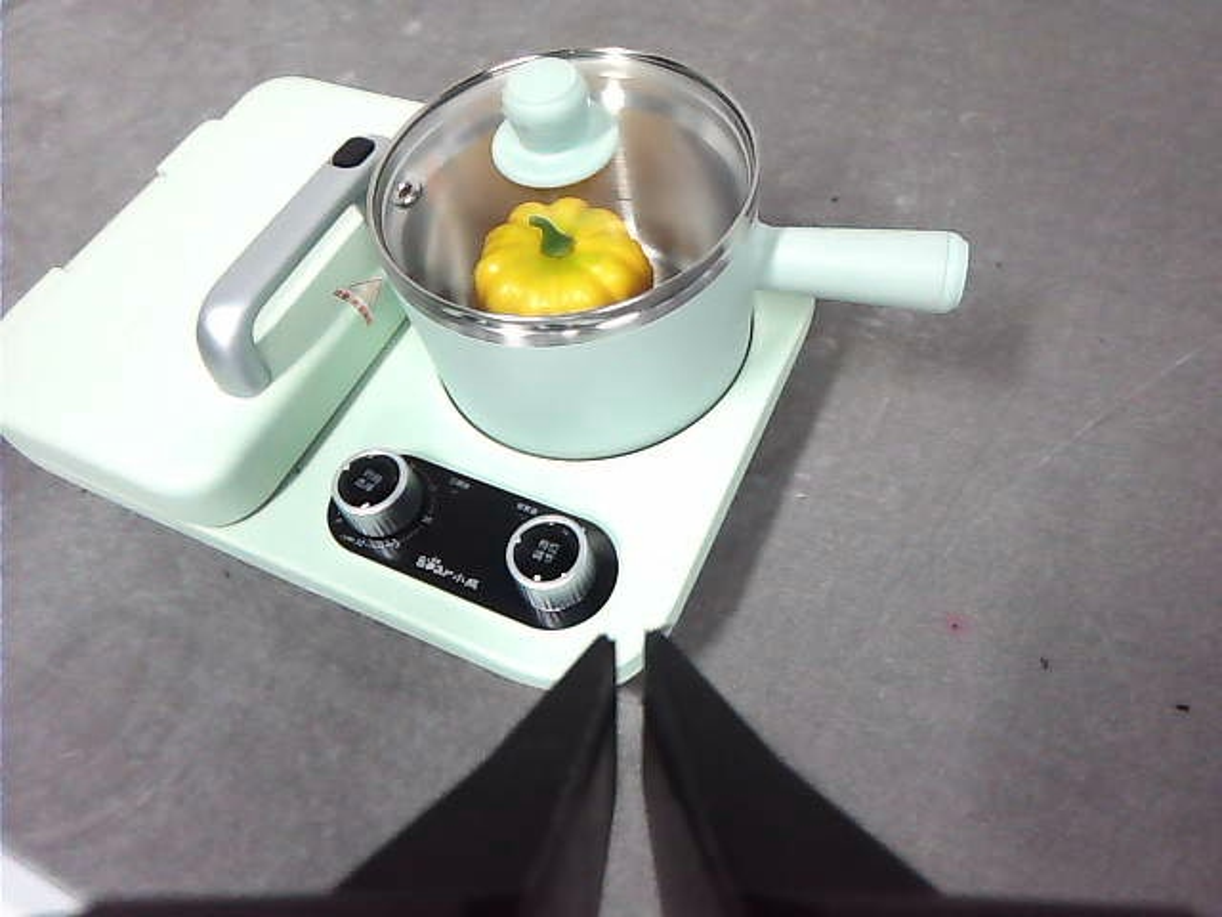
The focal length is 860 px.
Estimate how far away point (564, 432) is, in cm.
36.0
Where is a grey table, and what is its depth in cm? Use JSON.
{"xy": [993, 575], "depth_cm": 38.7}
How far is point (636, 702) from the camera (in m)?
0.37
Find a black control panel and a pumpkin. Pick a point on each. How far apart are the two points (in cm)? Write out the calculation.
Black control panel: at (470, 547), depth ≈ 35.8 cm
Pumpkin: at (562, 260), depth ≈ 37.5 cm
Gap in the image plane ≈ 12.9 cm
Depth gap = 37.5 - 35.8 = 1.7 cm
Total distance = sqrt(gap in the image plane^2 + depth gap^2) = sqrt(12.9^2 + 1.7^2) = 13.0 cm
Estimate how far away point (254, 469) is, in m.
0.37
